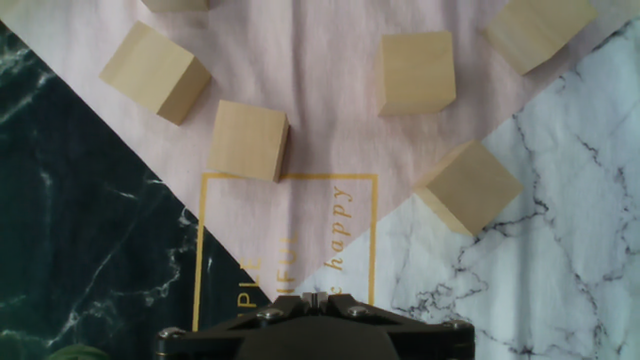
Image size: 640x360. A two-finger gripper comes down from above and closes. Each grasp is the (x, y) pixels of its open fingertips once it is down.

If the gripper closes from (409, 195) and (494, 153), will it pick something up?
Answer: Yes

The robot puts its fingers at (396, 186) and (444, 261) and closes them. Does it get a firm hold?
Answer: No

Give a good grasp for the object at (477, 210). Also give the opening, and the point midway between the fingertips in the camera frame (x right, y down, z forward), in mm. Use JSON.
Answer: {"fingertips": [[431, 155], [494, 223]], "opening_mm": 84, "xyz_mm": [127, 12, 411]}

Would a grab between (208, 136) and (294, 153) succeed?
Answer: Yes

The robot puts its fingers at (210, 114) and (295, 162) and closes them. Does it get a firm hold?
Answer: Yes

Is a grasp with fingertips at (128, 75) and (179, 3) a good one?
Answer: No

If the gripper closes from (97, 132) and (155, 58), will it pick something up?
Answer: No

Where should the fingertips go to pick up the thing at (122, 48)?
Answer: [[131, 109], [186, 43]]

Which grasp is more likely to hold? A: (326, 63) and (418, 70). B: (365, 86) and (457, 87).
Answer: B

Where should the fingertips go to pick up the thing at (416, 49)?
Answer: [[366, 79], [455, 74]]

